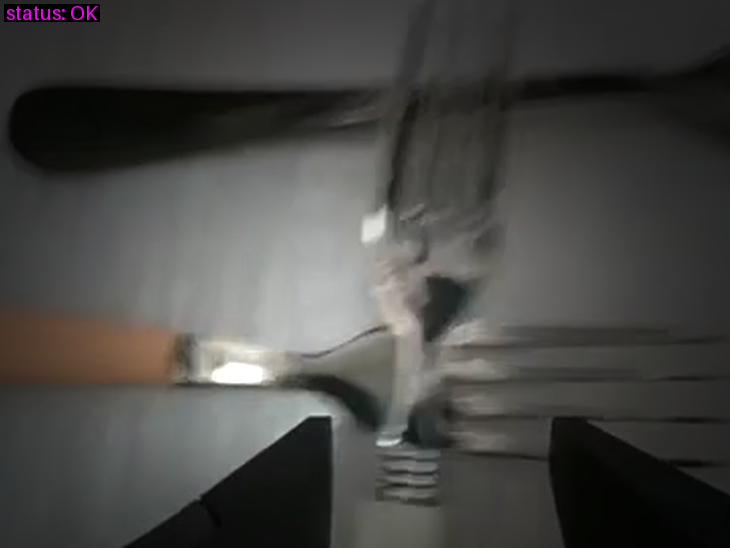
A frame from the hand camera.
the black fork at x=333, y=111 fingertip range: 72 mm
